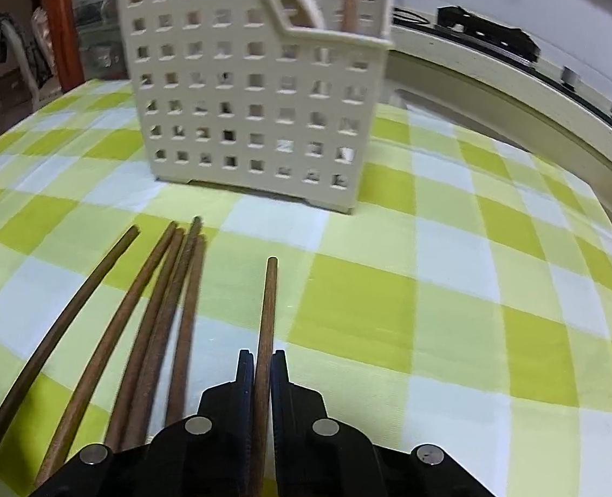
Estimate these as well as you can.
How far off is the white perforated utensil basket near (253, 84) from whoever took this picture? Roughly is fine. Relative to the camera, the white perforated utensil basket near (253, 84) sits at a depth of 6 inches.
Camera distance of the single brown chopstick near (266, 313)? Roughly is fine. From the viewpoint of this photo, the single brown chopstick near (266, 313) is 6 inches away.
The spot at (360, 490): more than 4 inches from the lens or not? No
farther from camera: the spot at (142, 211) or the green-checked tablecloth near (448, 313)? Given the spot at (142, 211) and the green-checked tablecloth near (448, 313), the farther one from the lens is the spot at (142, 211).
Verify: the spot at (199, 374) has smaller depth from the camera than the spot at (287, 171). Yes
